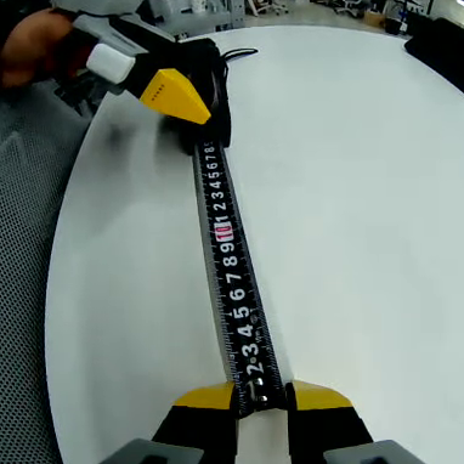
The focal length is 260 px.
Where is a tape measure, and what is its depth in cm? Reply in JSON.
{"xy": [241, 322], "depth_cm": 12.6}
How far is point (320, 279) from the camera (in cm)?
14.9
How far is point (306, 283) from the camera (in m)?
0.148
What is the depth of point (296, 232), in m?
0.162
